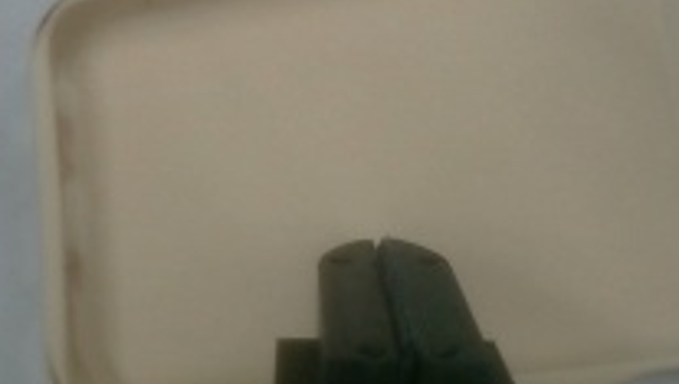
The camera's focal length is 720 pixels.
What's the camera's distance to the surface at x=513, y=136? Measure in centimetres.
11.2 centimetres.

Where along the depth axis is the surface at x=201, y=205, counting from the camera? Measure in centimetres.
Looks like 12.5 centimetres.

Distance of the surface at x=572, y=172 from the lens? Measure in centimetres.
It's roughly 10.9 centimetres from the lens.

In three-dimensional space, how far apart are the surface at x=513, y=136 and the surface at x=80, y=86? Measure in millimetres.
About 81 millimetres, straight-line.

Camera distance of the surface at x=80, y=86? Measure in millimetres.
The camera is 137 millimetres from the surface at x=80, y=86.

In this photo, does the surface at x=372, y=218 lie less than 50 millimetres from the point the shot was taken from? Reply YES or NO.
NO

